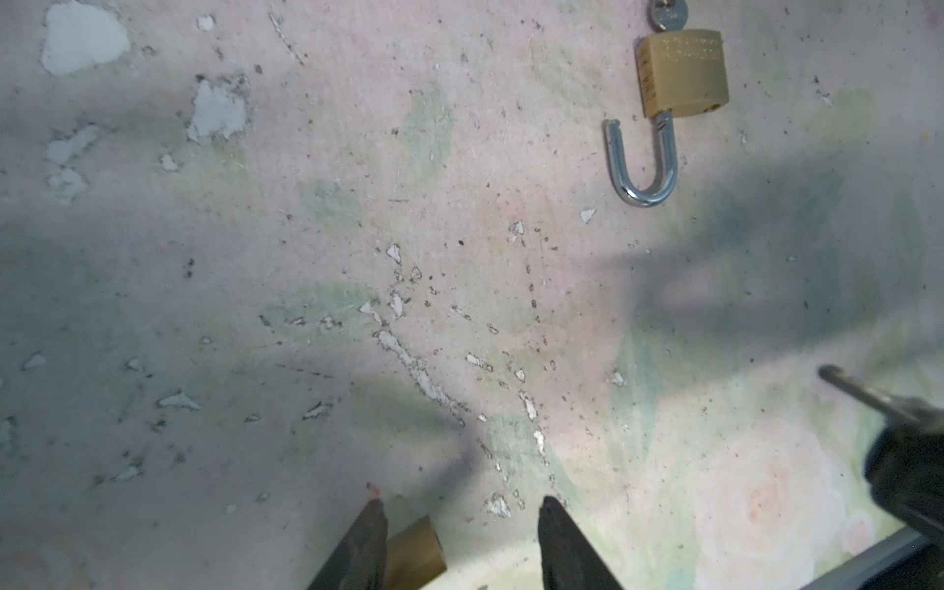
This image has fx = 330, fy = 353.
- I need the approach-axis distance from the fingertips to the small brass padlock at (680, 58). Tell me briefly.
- Something like 9.7 cm.
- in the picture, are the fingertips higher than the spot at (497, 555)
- Yep.
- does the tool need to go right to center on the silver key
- yep
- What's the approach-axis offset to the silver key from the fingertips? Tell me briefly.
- 11.0 cm in the pointing direction.
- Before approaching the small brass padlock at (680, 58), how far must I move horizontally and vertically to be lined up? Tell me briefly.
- 8.9 cm right and 11.6 cm up.
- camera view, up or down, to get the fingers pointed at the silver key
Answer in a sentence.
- Move up in the image.
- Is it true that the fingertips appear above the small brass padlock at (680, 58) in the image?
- Nope.
